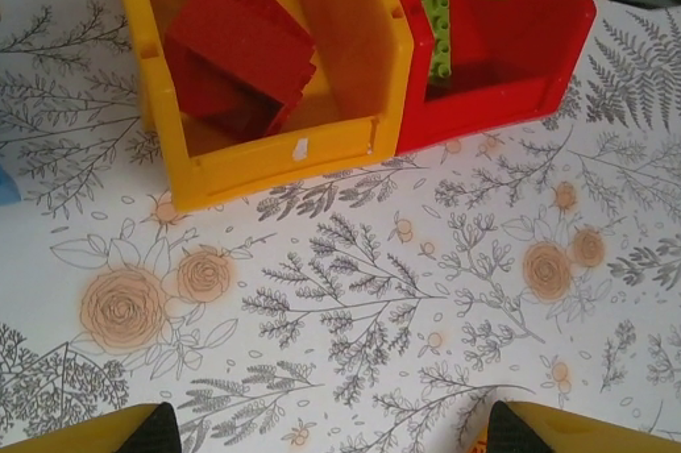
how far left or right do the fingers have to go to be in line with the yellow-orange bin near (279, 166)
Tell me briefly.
Something like 0.024 metres to the left.
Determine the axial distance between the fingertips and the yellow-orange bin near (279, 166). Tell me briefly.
About 0.171 metres.
